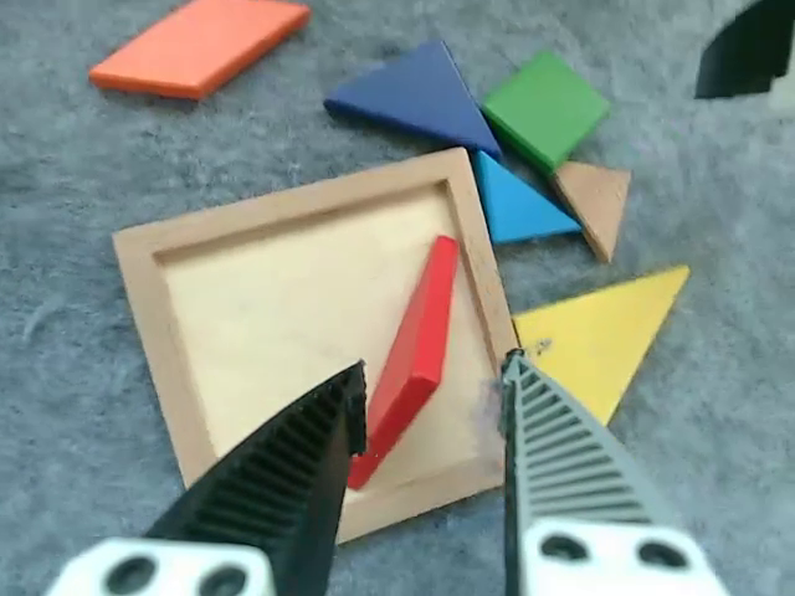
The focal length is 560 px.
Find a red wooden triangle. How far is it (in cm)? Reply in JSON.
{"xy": [416, 348], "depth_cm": 15.5}
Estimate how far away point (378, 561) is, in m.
0.20
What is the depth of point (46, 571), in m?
0.18
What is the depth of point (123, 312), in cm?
18.5
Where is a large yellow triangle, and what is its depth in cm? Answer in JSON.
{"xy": [603, 334], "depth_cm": 20.2}
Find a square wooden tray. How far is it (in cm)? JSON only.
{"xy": [144, 298], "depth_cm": 17.9}
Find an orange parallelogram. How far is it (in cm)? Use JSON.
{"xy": [200, 44], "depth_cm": 18.3}
